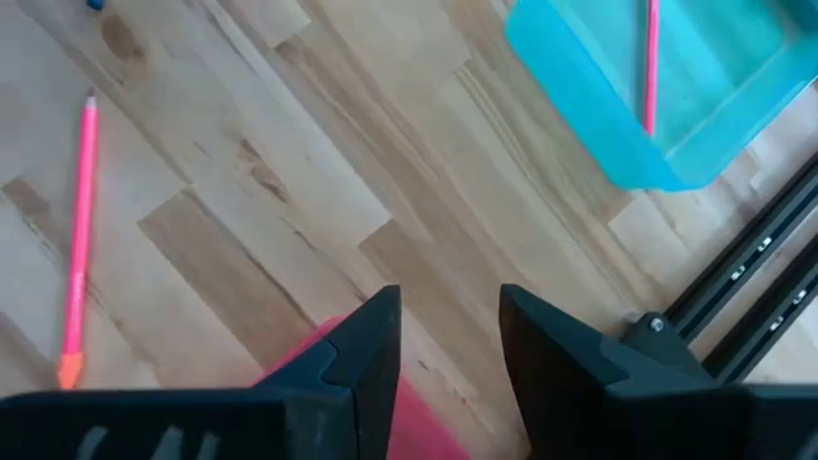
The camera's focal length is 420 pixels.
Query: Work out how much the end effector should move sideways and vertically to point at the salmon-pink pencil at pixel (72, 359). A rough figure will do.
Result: 22 centimetres to the left, 10 centimetres down
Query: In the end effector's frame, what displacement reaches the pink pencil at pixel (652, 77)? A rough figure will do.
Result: 19 centimetres to the right, 6 centimetres up, 28 centimetres forward
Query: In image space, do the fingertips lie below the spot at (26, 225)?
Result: yes
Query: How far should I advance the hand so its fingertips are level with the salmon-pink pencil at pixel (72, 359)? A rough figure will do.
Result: around 11 centimetres
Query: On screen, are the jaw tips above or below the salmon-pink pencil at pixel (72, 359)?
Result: above
